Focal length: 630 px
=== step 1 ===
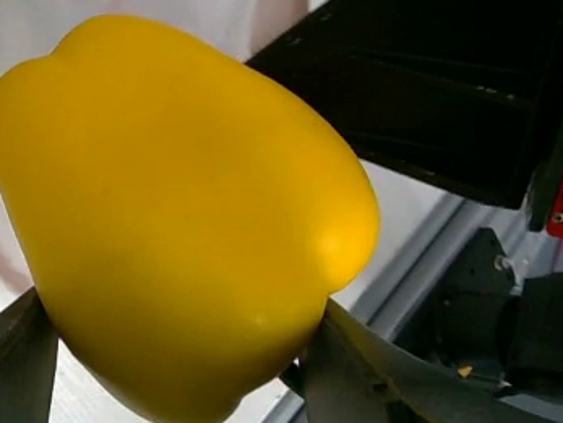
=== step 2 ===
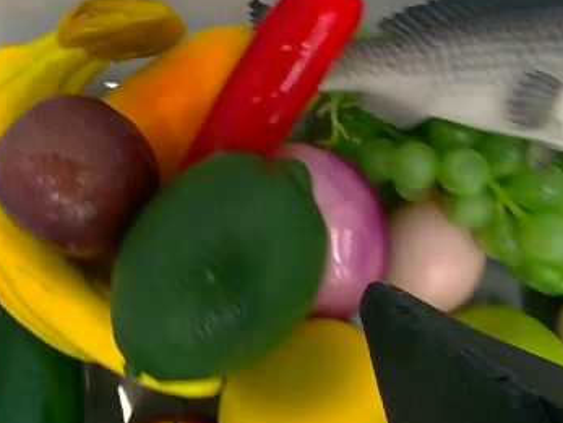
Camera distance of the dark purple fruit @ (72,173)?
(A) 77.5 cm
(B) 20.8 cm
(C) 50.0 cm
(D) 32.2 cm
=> (B)
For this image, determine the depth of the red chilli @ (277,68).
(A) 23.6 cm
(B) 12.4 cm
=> (A)
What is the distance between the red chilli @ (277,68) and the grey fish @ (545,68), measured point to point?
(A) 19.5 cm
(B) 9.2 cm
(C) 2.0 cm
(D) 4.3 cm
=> (B)
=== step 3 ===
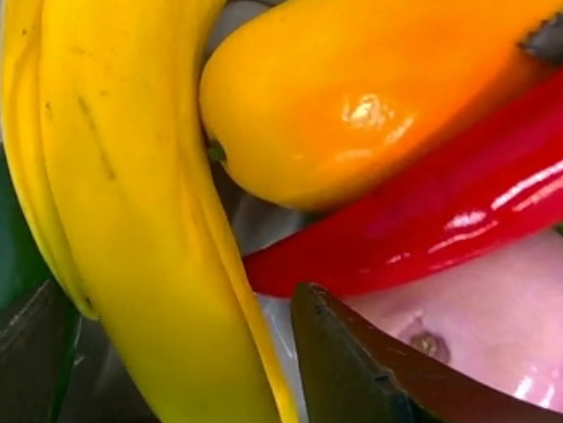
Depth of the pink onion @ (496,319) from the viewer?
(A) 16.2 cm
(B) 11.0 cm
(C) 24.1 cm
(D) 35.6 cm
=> (A)
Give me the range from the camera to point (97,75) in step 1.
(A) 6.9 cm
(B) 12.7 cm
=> (B)
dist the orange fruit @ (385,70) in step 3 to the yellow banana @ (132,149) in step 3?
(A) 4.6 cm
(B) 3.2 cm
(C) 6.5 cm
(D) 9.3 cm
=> (C)
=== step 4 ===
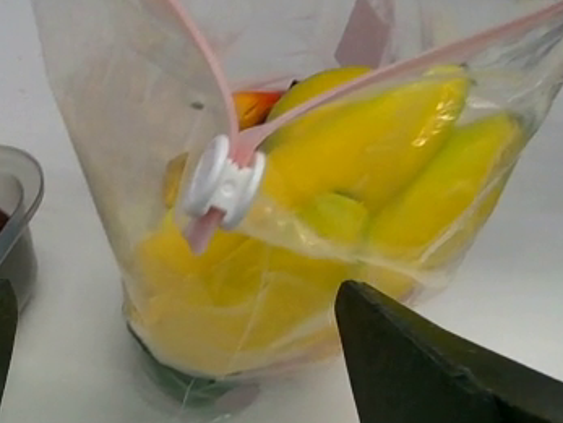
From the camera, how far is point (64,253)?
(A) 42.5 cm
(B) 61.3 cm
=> (A)
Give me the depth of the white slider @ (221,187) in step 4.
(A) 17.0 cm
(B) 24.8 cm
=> (A)
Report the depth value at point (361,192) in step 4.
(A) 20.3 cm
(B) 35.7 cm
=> (A)
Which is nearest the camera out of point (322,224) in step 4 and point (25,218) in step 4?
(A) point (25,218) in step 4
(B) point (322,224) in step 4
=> (B)
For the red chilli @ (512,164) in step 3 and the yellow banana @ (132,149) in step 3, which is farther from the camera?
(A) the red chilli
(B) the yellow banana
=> (A)
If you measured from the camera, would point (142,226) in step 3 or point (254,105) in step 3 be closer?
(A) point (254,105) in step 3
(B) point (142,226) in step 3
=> (B)
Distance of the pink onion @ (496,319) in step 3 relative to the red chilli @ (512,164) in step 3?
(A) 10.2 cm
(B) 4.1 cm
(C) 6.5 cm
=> (B)
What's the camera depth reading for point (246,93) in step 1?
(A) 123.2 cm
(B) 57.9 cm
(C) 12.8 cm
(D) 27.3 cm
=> (C)
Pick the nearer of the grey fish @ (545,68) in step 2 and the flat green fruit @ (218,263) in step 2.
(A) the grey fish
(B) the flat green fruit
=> (B)
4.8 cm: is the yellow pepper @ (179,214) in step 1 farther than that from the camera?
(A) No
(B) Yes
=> (B)
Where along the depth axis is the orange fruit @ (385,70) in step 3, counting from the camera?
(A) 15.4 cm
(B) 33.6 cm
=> (A)
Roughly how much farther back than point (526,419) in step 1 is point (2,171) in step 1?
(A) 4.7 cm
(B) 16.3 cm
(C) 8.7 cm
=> (A)
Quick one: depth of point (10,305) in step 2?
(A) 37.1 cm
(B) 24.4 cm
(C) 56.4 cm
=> (B)
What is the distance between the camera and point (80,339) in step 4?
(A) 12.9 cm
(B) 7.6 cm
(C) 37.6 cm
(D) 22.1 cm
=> (C)
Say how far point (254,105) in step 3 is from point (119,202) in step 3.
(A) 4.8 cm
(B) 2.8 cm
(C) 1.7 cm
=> (A)
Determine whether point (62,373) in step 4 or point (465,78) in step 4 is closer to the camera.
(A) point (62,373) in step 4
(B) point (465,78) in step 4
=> (B)
